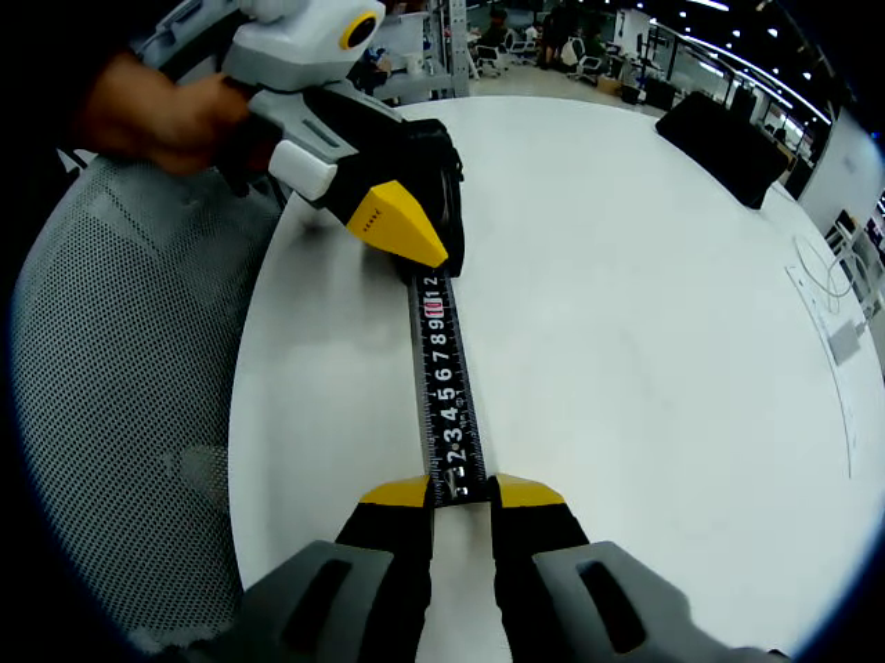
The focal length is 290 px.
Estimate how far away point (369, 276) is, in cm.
18.7
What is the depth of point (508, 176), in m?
0.24
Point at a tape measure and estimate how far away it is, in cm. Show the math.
Location: (450, 431)
Edges: (417, 392), (469, 384)
Span in pixels = sqrt((469 - 417)**2 + (392 - 384)**2) = 53 px
Physical span ~ 2.4 cm
Distance from the camera = focal length * physical span / span in pixels = 290 * 2.4 / 53 = 13.1 cm
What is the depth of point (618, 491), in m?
0.12
